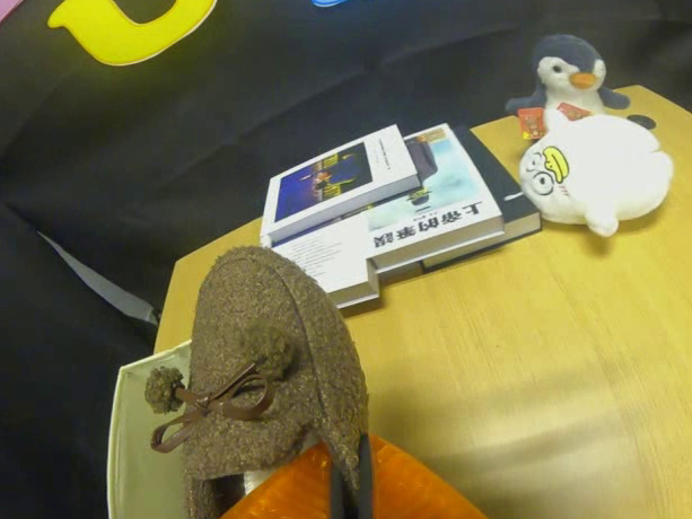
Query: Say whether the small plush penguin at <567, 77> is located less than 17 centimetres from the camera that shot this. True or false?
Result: False.
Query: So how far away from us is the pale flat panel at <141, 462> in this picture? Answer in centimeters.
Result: 28.3 centimetres.
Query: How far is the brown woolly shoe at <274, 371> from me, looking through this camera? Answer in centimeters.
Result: 14.3 centimetres.
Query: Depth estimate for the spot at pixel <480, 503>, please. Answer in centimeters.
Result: 25.7 centimetres.
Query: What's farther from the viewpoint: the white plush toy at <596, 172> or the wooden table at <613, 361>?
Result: The white plush toy.
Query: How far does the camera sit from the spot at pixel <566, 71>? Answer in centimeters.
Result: 34.8 centimetres.
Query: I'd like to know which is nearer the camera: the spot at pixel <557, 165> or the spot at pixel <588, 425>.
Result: The spot at pixel <588, 425>.
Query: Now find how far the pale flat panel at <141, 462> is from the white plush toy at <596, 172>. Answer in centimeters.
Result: 60.1 centimetres.
